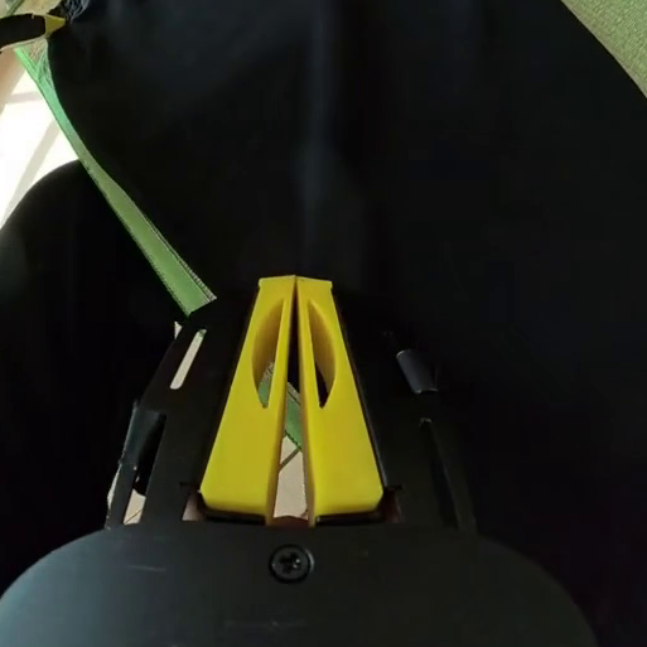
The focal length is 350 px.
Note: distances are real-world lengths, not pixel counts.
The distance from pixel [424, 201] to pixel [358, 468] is 0.15 metres.
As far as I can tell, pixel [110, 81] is 0.23 metres from the camera.
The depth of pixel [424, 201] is 0.18 metres.
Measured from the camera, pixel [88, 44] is 0.23 metres away.
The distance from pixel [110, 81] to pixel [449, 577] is 0.37 metres.
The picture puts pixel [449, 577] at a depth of 0.05 metres.
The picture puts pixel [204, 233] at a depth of 0.21 metres.
